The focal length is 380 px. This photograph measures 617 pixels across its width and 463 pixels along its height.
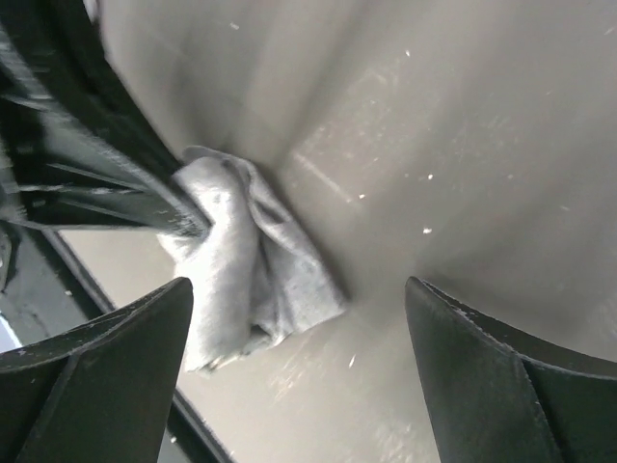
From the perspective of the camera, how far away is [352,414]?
18.0cm

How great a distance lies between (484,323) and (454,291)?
4.7 centimetres

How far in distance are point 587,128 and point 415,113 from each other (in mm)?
54

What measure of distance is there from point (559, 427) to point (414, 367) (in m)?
0.101

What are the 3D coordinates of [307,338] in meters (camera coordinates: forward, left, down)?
(0.186, 0.001, 0.051)

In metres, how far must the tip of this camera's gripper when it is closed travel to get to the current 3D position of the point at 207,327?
0.044

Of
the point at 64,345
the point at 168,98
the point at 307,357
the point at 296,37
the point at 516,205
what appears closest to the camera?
the point at 64,345

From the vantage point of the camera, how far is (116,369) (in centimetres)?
8.6

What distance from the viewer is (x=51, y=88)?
4.80 inches

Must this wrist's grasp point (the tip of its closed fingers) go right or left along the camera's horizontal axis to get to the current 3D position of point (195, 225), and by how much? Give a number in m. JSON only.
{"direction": "left", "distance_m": 0.049}

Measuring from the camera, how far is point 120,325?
93 millimetres

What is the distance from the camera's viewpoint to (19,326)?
366mm

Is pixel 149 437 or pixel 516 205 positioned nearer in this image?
pixel 149 437

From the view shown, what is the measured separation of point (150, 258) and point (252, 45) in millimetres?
145

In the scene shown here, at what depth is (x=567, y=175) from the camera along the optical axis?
118 millimetres

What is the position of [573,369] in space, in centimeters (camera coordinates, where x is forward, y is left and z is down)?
(6.6, -4.7, 2.4)

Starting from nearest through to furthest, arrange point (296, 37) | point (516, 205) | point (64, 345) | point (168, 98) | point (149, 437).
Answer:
point (64, 345) < point (149, 437) < point (516, 205) < point (296, 37) < point (168, 98)

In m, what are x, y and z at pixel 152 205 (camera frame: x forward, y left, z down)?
(0.170, 0.070, -0.013)

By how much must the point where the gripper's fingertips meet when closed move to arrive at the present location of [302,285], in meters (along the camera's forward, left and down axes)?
(0.022, -0.001, 0.003)

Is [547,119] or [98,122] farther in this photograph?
[98,122]

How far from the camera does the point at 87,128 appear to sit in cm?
13.4

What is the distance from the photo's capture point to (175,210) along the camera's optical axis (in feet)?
0.561

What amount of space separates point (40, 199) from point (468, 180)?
176 mm

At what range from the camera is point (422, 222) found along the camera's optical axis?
0.146m

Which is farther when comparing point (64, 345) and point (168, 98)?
point (168, 98)

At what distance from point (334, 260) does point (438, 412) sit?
7.6cm

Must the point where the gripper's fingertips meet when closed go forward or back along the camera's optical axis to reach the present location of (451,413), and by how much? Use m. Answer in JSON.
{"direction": "back", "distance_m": 0.047}
